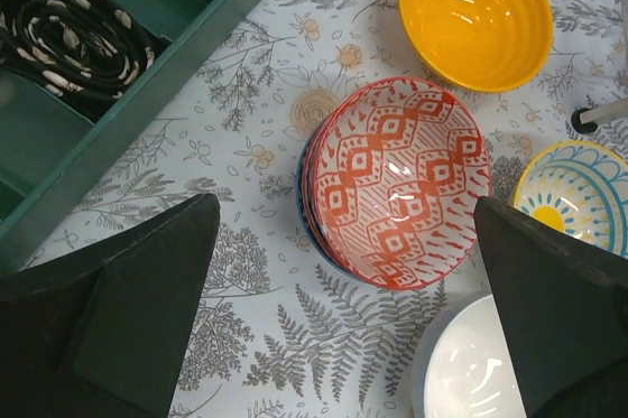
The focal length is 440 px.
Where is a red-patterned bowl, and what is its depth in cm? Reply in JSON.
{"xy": [398, 176], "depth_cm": 29.3}
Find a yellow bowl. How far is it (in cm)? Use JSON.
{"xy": [477, 8], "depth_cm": 35.9}
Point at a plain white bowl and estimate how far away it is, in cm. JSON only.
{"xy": [471, 373], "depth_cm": 32.3}
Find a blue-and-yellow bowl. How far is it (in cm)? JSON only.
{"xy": [589, 200], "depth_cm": 35.2}
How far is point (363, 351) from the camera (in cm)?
30.7
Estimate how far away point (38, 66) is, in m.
0.23
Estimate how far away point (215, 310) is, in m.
0.29
